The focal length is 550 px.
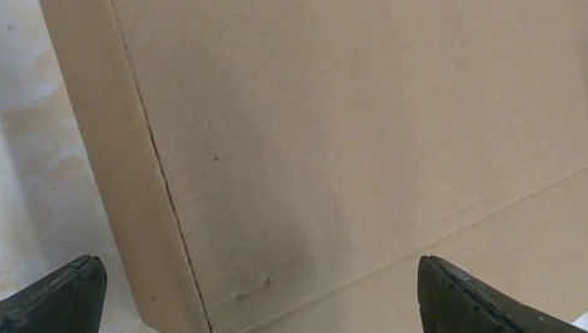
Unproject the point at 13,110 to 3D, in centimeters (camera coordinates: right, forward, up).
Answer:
(-9.8, 18.4, 2.0)

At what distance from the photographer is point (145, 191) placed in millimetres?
151

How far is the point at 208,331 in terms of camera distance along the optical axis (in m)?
0.152

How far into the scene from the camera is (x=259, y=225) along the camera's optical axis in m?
0.162

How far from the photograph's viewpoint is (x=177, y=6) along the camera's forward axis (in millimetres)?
153

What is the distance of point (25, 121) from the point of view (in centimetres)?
18.6

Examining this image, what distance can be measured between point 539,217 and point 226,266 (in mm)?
144

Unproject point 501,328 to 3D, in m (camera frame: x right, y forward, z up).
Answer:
(0.037, 0.098, -0.029)

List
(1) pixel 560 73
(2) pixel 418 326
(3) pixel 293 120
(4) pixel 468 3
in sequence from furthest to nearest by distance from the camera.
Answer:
(1) pixel 560 73 > (4) pixel 468 3 > (2) pixel 418 326 > (3) pixel 293 120

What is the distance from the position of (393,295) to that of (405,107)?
0.066m

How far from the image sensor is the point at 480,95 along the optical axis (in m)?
0.218

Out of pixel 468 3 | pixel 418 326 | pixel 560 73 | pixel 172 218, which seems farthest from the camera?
pixel 560 73

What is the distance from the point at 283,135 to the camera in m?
0.169

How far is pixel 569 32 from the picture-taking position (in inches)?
9.92

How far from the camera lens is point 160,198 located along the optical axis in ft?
0.484

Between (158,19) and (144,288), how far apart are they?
90 millimetres

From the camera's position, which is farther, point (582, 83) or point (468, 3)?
point (582, 83)

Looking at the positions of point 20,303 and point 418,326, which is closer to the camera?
point 20,303

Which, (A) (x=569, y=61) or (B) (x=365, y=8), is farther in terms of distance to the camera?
(A) (x=569, y=61)

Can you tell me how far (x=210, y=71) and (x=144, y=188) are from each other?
0.038 meters

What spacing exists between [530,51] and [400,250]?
0.356 ft

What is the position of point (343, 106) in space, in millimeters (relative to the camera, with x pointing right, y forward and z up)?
(16, 182, 19)

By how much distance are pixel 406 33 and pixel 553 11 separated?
0.088 metres
